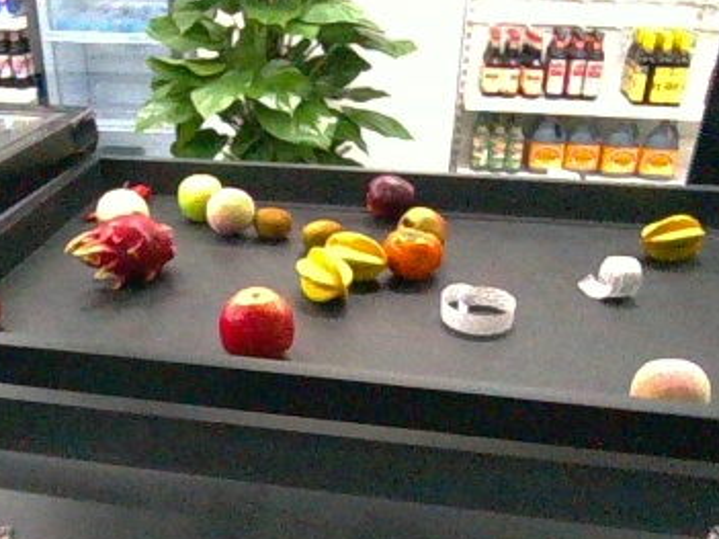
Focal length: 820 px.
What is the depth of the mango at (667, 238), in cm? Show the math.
True span ≈ 9.5 cm
Edge pixels: (640, 238), (703, 238)
Span in the image = 703 - 640 = 63 px
Distance from the camera = focal length · true span / span in the image = 820 · 9.5 / 63 = 123.7 cm
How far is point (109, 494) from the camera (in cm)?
80.3
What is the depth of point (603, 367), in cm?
101.5
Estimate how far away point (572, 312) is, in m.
1.154
